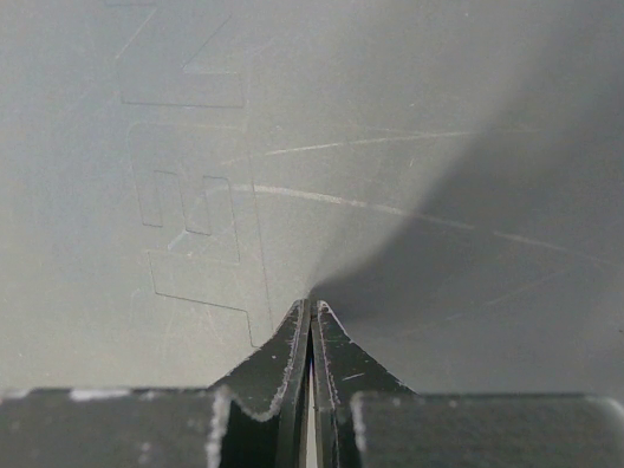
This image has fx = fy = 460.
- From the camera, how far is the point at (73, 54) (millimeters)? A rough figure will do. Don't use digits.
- one hundred seventy-one millimetres
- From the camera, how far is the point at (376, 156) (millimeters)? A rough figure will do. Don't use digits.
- one hundred thirty-nine millimetres
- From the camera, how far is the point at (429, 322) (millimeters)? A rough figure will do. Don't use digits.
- one hundred forty-two millimetres
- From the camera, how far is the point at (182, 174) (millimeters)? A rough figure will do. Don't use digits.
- one hundred sixty-four millimetres
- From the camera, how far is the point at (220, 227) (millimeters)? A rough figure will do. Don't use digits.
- one hundred sixty-two millimetres
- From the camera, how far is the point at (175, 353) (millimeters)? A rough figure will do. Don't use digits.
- one hundred eighty millimetres
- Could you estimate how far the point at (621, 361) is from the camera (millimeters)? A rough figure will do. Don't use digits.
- one hundred twenty-five millimetres
